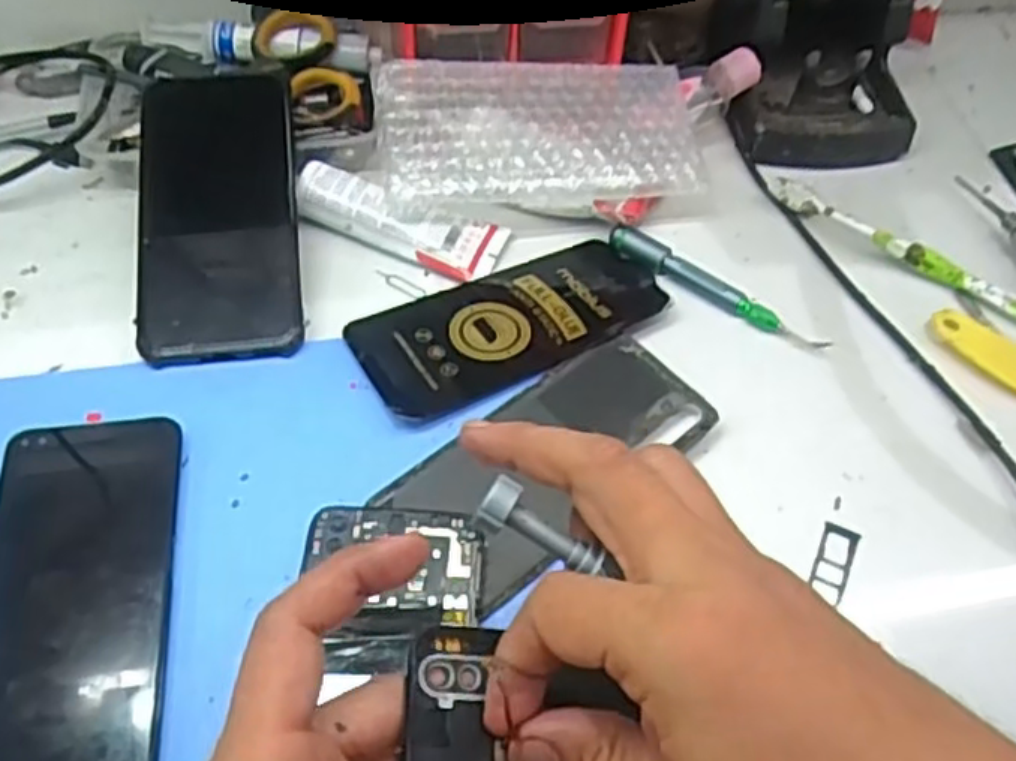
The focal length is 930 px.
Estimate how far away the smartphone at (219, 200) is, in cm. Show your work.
Edge pixels: (203, 76), (221, 360)
Actual size across the line of sight ~ 14.4 cm
Size in pixels = sqrt((221 - 203)**2 + (360 - 76)**2) = 285 px
Depth = focal length * actual size / size in pixels = 930 * 14.4 / 285 = 47.0 cm
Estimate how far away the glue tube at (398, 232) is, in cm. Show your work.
Edge pixels: (295, 187), (499, 259)
Actual size across the line of sight ~ 11.6 cm
Size in pixels = sqrt((499 - 295)**2 + (259 - 187)**2) = 216 px
Depth = focal length * actual size / size in pixels = 930 * 11.6 / 216 = 49.9 cm
